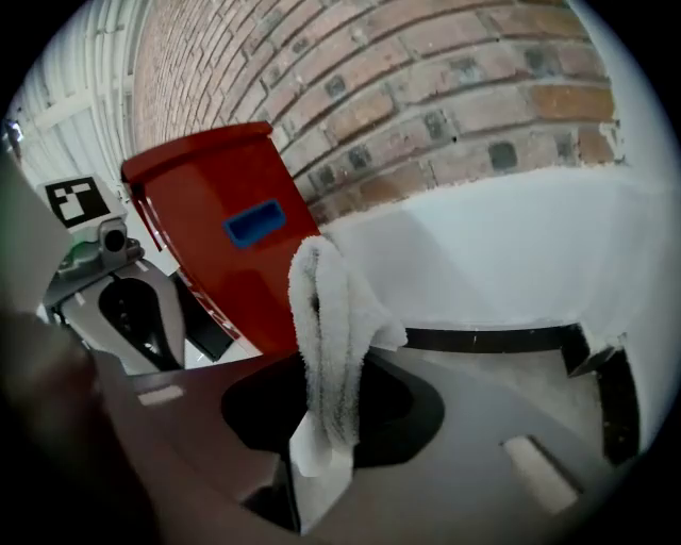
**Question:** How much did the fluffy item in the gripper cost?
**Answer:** Can't tell from the photo.

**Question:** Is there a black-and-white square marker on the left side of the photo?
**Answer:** Yes, there is.

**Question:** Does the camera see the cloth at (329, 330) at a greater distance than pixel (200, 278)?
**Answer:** no

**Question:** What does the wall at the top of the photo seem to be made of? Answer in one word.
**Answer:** Brick

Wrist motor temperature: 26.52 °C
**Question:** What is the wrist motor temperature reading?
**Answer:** 26.52 °C

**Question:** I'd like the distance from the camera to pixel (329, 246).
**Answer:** 3 in

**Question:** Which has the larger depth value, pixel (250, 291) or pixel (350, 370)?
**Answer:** pixel (250, 291)

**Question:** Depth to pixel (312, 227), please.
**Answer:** 10 in

